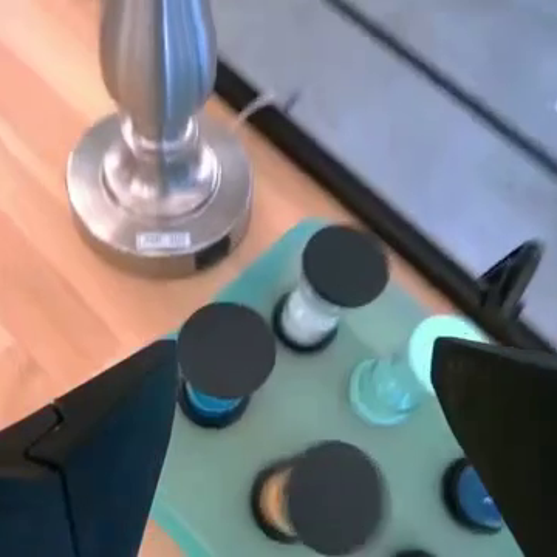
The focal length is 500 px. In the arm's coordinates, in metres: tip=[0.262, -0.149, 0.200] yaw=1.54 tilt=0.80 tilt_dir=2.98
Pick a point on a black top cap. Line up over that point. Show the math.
Black top cap: at (226, 345)
Going straight down, the gripper lands at: (232, 457)
Error right in the picture ≈ -0.012 m
Error up in the picture ≈ 0.040 m
Picture right, in the arm's axes = (cos(yaw), sin(yaw)) = (cos(1.54), sin(1.54)) = (0.031, 1.000)
Picture up, in the arm's axes = (-sin(yaw), cos(yaw)) = (-1.000, 0.031)
Move = error right · picture right + error up · picture up = -0.012 · (0.031, 1.000) + 0.040 · (-1.000, 0.031) = (-0.040, -0.011) m
Target = tip + move = (0.262, -0.149) + (-0.040, -0.011) = (0.222, -0.160) m
Length of the move = √((-0.040)² + (-0.011)²) = 0.041 m
Lined up to begin with (within 0.02 m)? 0.041 ≥ 0.02, so no
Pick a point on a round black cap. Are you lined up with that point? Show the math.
Round black cap: at (347, 268)
Going straight down, the gripper lands at: (232, 457)
Error right in the picture ≈ 0.048 m
Error up in the picture ≈ 0.085 m
Picture right, in the arm's axes = (cos(yaw), sin(yaw)) = (cos(1.54), sin(1.54)) = (0.031, 1.000)
Picture up, in the arm's axes = (-sin(yaw), cos(yaw)) = (-1.000, 0.031)
Move = error right · picture right + error up · picture up = 0.048 · (0.031, 1.000) + 0.085 · (-1.000, 0.031) = (-0.084, 0.051) m
Target = tip + move = (0.262, -0.149) + (-0.084, 0.051) = (0.178, -0.098) m
Length of the move = √((-0.084)² + 0.051²) = 0.098 m
Lined up (within 0.02 m)? 0.098 ≥ 0.02, so no
